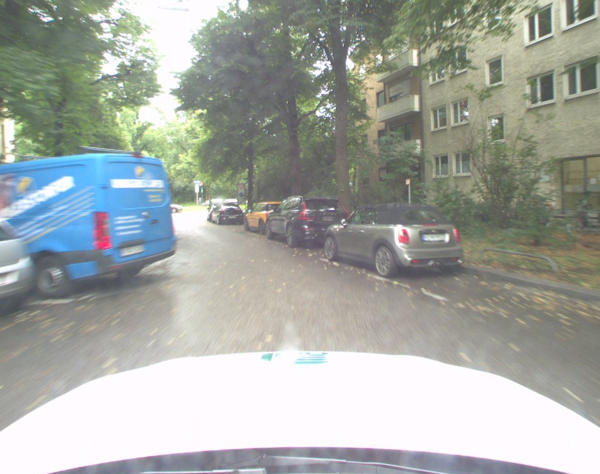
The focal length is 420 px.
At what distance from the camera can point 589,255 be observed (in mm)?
8525

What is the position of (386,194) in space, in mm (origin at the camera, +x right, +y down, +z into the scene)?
(4108, -2024, 19728)

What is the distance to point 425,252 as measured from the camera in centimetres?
805

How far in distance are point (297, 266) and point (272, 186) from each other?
1961 centimetres

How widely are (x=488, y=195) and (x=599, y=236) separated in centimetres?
393

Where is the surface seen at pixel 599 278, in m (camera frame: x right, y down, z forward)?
(4.78, 0.63, 6.87)

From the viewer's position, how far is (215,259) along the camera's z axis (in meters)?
10.5

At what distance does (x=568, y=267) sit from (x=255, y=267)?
6.07 meters

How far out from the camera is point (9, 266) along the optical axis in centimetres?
553

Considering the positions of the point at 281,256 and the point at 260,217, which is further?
the point at 260,217

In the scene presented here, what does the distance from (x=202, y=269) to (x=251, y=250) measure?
10.8ft

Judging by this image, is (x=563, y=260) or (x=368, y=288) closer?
(x=368, y=288)

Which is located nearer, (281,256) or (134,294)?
(134,294)

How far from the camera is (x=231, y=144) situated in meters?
31.8

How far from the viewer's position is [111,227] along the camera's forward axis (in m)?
6.40

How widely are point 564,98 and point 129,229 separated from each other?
58.0ft

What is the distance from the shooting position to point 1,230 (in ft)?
18.0

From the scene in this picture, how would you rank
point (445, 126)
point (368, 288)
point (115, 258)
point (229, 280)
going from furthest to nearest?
1. point (445, 126)
2. point (229, 280)
3. point (368, 288)
4. point (115, 258)

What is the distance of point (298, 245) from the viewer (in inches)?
531

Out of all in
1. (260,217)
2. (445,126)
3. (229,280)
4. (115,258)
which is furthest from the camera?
(445,126)

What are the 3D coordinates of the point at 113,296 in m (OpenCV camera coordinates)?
(-2.96, 0.91, 6.64)

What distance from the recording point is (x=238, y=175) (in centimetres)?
3412

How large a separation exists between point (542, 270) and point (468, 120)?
1639cm
